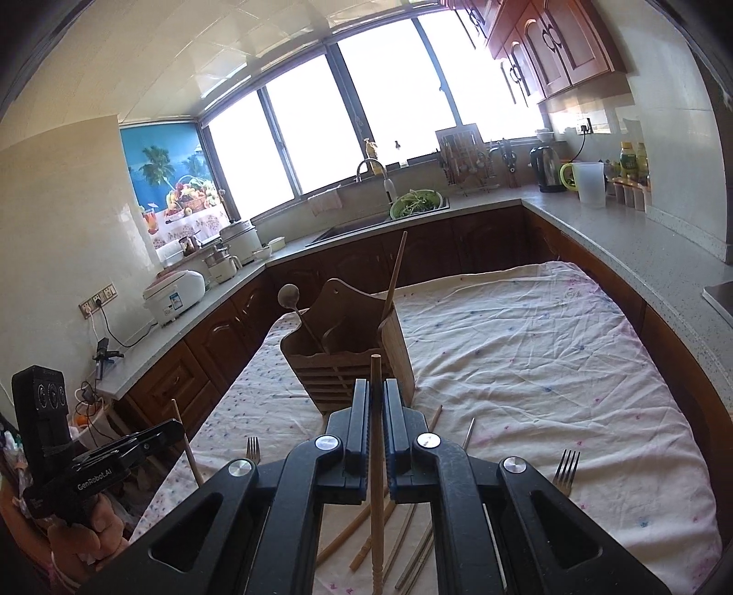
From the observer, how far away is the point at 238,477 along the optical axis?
0.062 m

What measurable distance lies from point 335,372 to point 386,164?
5.589ft

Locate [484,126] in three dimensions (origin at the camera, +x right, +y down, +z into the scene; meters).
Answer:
(0.762, -1.278, 1.501)

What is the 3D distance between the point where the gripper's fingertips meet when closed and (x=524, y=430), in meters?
0.249

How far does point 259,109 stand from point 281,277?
153.2 centimetres

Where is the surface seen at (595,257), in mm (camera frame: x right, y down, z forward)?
(532, -135, 507)

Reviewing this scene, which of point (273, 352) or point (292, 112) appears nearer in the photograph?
point (273, 352)

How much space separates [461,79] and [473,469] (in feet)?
7.174

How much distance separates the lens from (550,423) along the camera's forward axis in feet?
0.866

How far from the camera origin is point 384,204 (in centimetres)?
176.3

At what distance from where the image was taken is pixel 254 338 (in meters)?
1.426

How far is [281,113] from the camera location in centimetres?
175.3

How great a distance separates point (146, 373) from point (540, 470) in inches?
46.68

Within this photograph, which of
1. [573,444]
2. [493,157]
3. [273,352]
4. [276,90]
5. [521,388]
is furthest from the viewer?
[276,90]

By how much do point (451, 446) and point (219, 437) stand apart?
497 mm

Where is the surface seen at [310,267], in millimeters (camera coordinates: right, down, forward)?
(-340, -259, 1519)

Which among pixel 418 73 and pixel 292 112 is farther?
pixel 292 112

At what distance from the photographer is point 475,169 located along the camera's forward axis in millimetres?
1381

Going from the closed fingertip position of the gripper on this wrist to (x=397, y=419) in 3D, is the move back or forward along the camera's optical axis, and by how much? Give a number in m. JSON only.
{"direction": "back", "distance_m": 0.037}

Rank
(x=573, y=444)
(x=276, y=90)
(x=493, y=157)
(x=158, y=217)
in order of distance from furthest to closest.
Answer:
1. (x=276, y=90)
2. (x=158, y=217)
3. (x=493, y=157)
4. (x=573, y=444)

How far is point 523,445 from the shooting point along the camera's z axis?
261 mm

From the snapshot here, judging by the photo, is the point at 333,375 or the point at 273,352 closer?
the point at 333,375

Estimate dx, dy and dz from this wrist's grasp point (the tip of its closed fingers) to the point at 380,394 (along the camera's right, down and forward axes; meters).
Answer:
(0.002, -0.002, -0.011)

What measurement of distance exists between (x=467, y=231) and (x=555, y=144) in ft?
3.459

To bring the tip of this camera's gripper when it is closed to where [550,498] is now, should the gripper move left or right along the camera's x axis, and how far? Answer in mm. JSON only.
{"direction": "right", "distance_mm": 46}

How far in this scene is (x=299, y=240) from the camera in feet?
6.115

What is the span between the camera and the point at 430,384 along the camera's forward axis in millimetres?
398
